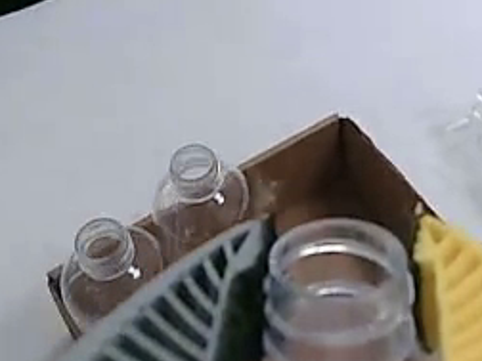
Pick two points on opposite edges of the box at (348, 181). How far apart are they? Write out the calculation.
Real size ≈ 8.3 cm
Endpoints: (242, 165), (416, 192)
Apparent size = √((416 - 242)² + (192 - 165)²) = 176 px
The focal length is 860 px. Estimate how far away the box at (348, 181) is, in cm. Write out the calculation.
Distance = focal length × real size / apparent size = 860 × 8.3 / 176 = 40.6 cm
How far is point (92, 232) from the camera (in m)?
0.31
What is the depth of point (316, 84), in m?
0.51
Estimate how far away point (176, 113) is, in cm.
48.7
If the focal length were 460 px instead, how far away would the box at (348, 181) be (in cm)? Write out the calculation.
Distance = focal length × real size / apparent size = 460 × 8.3 / 176 = 21.7 cm
